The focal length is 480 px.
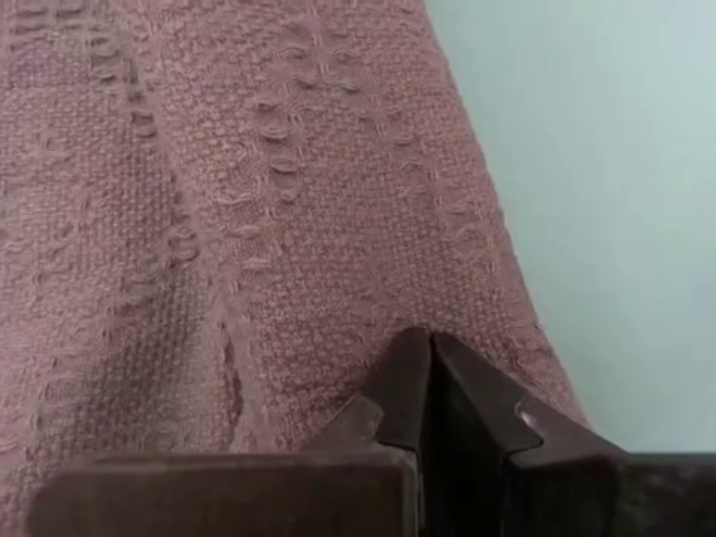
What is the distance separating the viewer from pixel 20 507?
10.7cm

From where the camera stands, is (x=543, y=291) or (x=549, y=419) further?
(x=543, y=291)

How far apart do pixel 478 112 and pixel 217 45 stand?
65 millimetres

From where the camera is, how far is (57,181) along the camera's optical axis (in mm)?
123

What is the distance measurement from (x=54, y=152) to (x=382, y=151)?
0.08m

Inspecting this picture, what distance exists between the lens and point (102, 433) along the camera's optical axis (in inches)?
4.40

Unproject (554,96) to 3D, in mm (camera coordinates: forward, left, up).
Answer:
(121, -51, 44)

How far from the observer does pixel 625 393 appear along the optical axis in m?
0.11

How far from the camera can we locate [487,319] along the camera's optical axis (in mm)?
100

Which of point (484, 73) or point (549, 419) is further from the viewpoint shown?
point (484, 73)

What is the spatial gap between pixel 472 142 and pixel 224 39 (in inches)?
2.45

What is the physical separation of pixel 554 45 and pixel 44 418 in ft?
0.50

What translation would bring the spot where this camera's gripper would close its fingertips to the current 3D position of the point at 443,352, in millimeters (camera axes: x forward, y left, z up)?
(-17, 0, 4)

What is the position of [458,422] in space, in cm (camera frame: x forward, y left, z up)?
(7.8, -1.6, -2.5)

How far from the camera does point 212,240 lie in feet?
0.35

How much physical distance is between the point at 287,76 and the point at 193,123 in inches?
0.93

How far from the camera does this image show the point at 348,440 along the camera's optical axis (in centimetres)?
6.1

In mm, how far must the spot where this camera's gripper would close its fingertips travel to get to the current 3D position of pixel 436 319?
12

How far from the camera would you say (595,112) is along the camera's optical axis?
12.1 cm

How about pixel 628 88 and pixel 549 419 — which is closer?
pixel 549 419

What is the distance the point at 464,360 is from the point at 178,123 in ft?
0.27

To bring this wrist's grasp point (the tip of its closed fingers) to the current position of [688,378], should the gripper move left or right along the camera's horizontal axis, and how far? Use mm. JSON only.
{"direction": "right", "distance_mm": 62}

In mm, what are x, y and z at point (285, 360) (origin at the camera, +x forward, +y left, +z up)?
(101, 15, -19)

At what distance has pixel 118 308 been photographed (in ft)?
0.38
